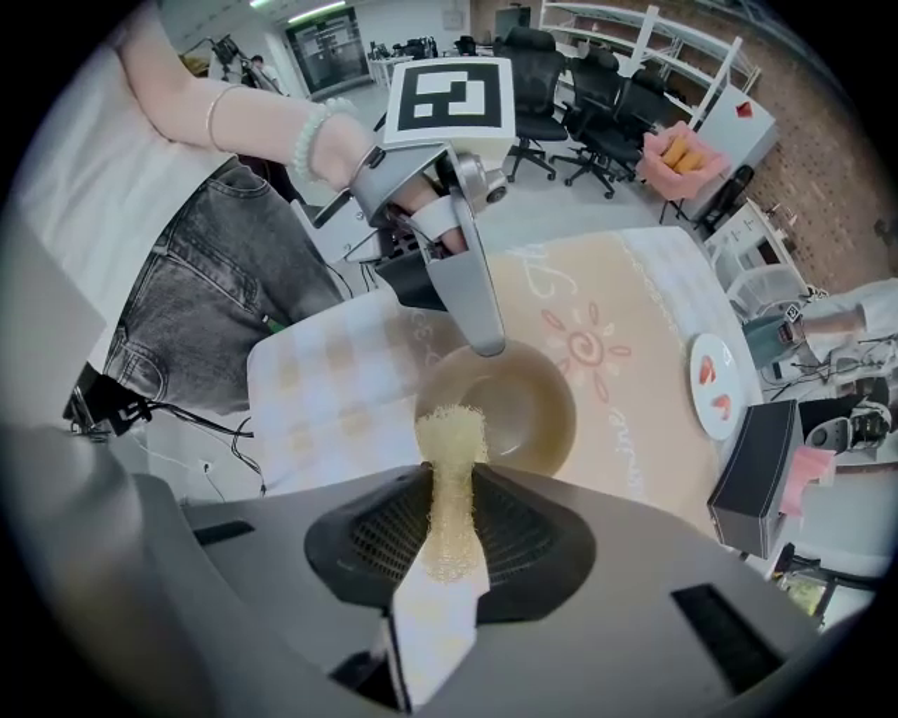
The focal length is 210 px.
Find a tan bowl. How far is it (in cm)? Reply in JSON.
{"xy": [522, 394], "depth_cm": 17.9}
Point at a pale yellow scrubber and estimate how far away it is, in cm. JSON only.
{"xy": [451, 435], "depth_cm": 11.2}
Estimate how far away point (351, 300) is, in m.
0.23
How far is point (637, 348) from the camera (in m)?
0.21
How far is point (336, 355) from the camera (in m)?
0.22
